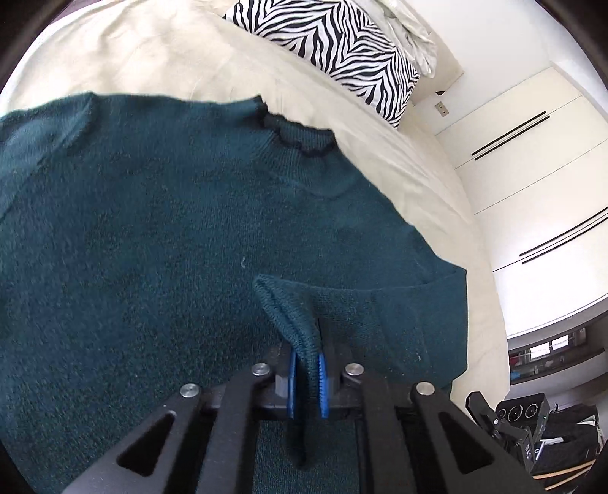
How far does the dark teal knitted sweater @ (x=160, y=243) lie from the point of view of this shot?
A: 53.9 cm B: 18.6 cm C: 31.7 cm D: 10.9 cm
D
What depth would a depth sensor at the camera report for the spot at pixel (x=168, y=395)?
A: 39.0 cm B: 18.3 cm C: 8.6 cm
C
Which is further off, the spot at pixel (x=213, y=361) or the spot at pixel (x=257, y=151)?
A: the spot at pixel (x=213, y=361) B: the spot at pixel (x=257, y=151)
B
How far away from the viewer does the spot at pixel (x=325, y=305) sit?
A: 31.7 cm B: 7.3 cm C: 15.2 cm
C
